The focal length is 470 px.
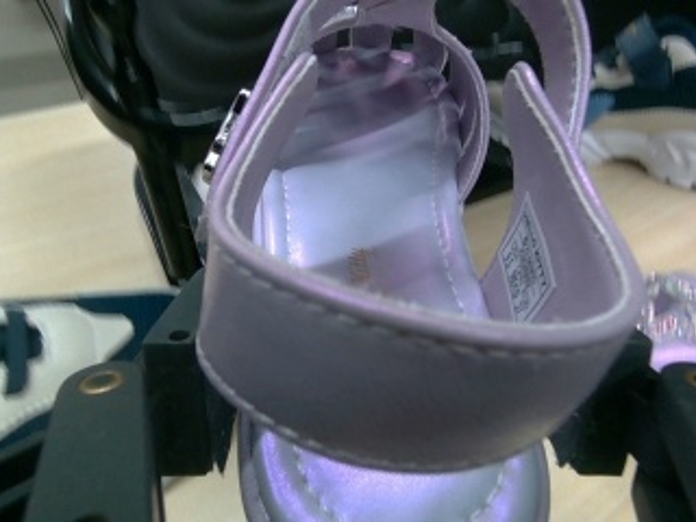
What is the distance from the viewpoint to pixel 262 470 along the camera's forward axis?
0.082 meters

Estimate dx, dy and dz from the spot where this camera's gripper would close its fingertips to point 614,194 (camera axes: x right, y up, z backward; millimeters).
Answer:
(186, 54, -232)

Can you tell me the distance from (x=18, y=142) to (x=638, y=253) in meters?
0.479

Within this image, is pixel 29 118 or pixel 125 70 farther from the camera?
pixel 29 118

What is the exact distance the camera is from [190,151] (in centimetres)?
19.8

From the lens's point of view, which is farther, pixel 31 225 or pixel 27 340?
pixel 31 225

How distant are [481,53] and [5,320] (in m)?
0.250

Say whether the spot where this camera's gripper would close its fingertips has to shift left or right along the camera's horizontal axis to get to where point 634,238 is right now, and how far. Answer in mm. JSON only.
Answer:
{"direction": "right", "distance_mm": 177}

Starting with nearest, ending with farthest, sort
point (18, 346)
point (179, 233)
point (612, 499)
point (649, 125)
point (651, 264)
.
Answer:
point (18, 346), point (612, 499), point (179, 233), point (651, 264), point (649, 125)

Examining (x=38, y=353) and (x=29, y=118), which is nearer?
(x=38, y=353)

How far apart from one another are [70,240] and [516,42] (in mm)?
289

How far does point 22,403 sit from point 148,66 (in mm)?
136

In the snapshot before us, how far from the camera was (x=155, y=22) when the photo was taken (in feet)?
0.599

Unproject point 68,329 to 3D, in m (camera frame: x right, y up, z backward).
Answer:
(-0.105, -0.026, -0.172)

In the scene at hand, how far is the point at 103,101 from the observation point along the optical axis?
195 mm

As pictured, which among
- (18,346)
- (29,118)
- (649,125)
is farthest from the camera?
(29,118)

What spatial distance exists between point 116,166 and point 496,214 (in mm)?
289

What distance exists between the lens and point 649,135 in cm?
34.3

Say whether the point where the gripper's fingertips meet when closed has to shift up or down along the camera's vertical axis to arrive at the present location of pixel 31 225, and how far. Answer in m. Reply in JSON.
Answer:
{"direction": "up", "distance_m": 0.030}

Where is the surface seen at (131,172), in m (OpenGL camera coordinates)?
(-0.167, 0.068, -0.355)

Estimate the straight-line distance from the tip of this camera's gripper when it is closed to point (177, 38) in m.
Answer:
0.143

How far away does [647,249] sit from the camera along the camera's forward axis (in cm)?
29.8

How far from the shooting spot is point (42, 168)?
357 mm

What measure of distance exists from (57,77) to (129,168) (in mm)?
1081

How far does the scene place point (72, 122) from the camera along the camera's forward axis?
417mm

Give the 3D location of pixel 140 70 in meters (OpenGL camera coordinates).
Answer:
(-0.086, 0.079, -0.190)

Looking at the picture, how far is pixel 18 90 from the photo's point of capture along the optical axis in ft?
3.784
